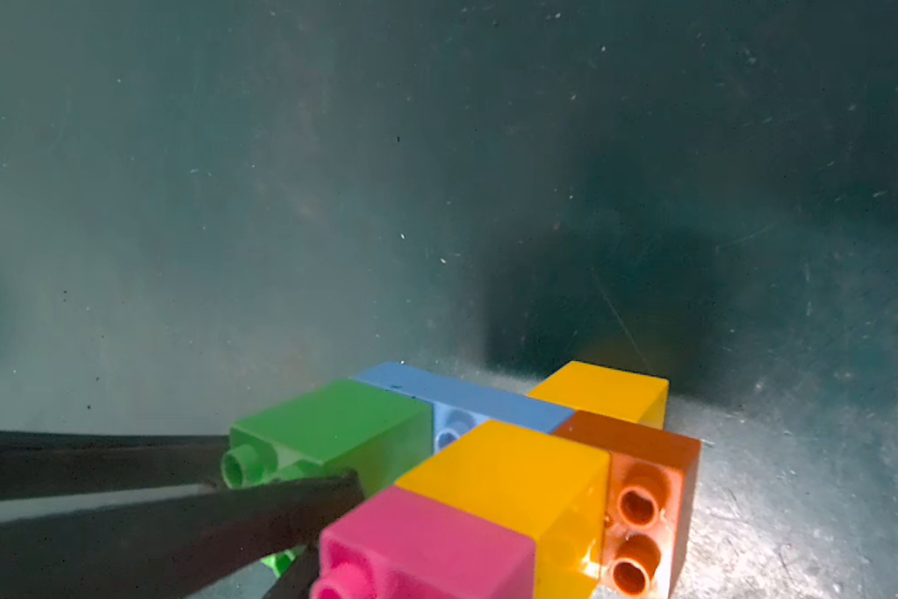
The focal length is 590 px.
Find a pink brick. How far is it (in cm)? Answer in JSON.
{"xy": [425, 580], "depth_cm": 8.5}
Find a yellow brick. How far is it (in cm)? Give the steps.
Position in the image: (595, 390)
Edges: (547, 377), (665, 405)
Apparent size = √((665 − 547)² + (405 − 377)²) = 121 px
True size ≈ 3.2 cm
Distance from the camera = focal length × true size / apparent size = 590 × 3.2 / 121 = 15.6 cm
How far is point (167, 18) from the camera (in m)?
0.255
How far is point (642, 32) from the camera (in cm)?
16.7
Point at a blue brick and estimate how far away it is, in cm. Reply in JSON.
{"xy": [466, 404], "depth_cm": 15.0}
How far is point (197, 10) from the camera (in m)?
0.246
